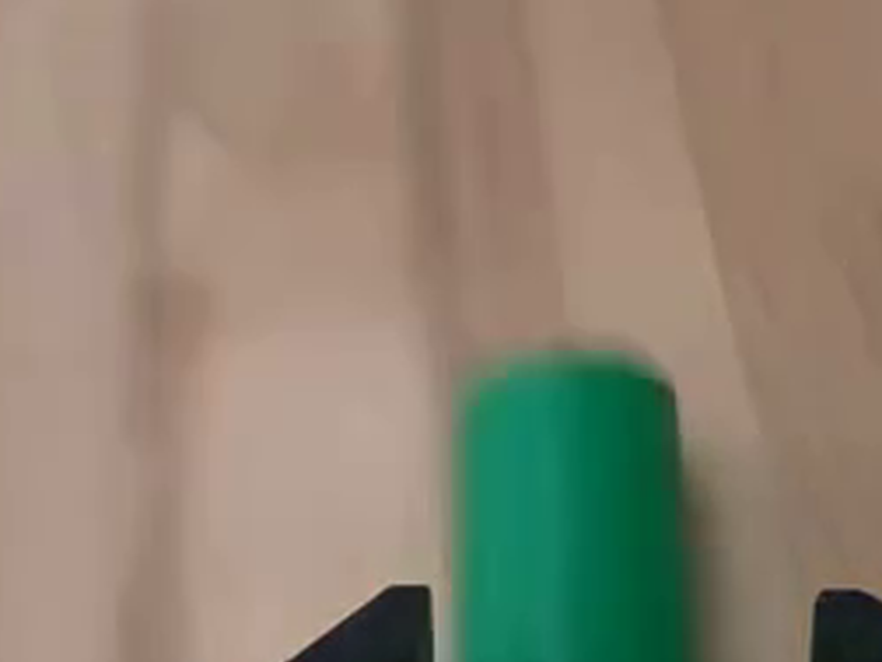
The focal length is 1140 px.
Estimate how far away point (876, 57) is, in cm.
19.4
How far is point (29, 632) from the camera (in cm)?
16.9
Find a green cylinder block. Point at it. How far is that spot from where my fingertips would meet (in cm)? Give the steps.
Where the fingertips would meet: pixel (622, 657), depth ~ 11.0 cm
Green cylinder block: pixel (579, 625), depth ~ 13.2 cm
Ahead = object depth - fingertip depth = 13.2 - 11.0 = 2.2 cm
Right of the fingertips ~ -0.3 cm
Down from the fingertips ~ 0.0 cm
Straight-line distance = sqrt(ahead**2 + right**2 + down**2) = sqrt(2.2**2 + (-0.3)**2 + 0.0**2) = 2.2 cm
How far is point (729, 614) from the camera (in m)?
0.157
